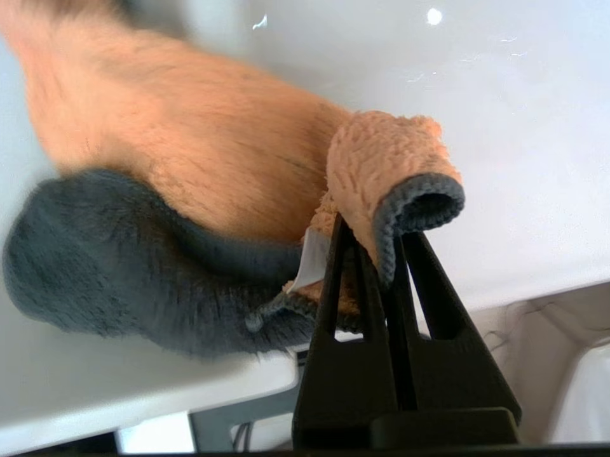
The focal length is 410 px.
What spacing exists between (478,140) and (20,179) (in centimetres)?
22.0

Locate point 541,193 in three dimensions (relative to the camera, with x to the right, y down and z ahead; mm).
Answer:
(133, -20, 215)

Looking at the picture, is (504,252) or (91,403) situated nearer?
(91,403)

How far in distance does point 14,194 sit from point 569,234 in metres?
0.300

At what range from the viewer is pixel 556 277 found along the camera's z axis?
0.247m

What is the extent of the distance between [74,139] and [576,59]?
0.223 metres

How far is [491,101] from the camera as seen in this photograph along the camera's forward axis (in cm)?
18.4

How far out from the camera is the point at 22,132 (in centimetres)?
19.3

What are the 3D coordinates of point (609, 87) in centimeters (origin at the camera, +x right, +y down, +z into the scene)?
(15.6, -7.3, 19.2)

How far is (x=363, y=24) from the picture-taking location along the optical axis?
160 mm

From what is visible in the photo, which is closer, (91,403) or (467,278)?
(91,403)

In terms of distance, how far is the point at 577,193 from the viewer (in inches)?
8.64

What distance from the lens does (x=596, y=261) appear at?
0.246m

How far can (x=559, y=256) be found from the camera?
0.784 feet

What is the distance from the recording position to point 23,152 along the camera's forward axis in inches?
7.74

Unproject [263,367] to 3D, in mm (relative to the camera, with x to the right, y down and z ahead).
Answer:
(-18, 60, 179)

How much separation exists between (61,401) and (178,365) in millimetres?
48

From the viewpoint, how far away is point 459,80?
177 millimetres

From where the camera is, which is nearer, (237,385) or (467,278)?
(237,385)

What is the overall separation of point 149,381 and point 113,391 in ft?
0.047

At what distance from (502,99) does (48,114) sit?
193 mm
